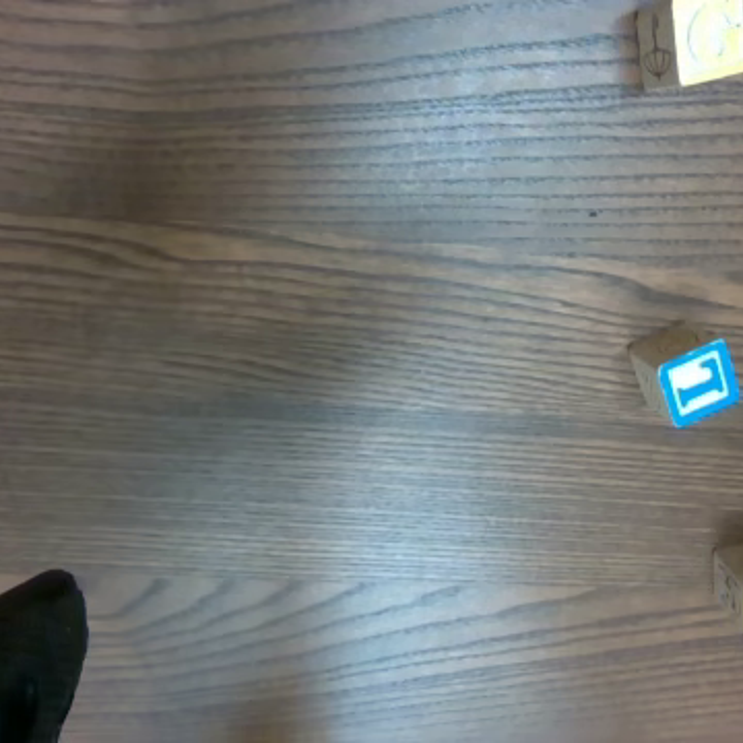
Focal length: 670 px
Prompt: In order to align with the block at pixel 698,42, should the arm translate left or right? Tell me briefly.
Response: Right, as far as I can tell.

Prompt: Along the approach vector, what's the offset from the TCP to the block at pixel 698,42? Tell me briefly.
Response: Approximately 19.0 cm.

